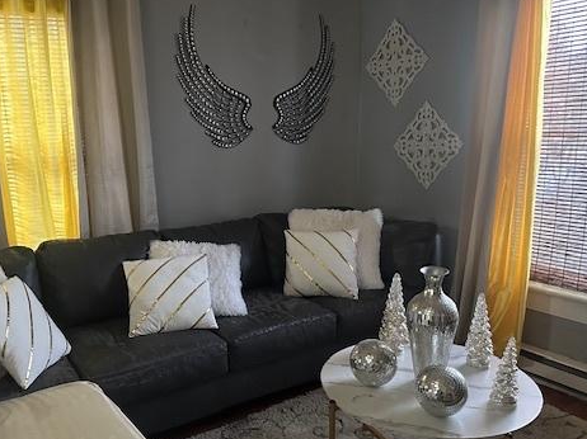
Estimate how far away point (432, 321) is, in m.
1.86
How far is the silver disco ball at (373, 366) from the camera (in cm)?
186.8
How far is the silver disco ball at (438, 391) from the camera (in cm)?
167.0
